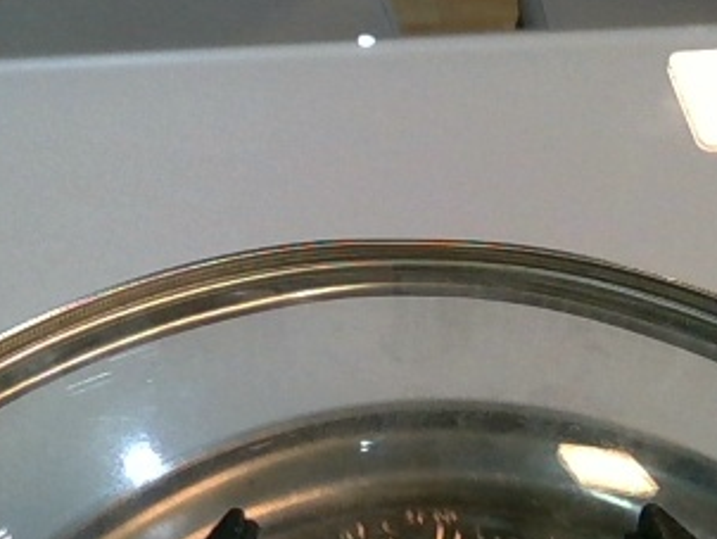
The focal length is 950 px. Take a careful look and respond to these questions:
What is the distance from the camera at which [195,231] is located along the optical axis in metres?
0.45

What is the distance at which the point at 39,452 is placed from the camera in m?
0.16

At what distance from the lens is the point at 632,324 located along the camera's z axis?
170 millimetres

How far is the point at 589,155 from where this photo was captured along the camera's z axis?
0.48m

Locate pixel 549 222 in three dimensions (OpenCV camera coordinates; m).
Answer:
(0.090, -0.022, 0.450)

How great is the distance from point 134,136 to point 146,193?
4.3cm

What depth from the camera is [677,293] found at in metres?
0.17

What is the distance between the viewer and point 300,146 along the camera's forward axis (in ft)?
1.60

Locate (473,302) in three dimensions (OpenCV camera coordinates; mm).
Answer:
(21, 6, 174)

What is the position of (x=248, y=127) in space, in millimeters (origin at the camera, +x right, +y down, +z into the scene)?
(-57, -73, 497)

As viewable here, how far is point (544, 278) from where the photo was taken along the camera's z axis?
173 mm

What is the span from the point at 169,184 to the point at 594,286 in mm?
333

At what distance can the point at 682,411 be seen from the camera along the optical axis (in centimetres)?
16.4

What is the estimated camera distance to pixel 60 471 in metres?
0.16
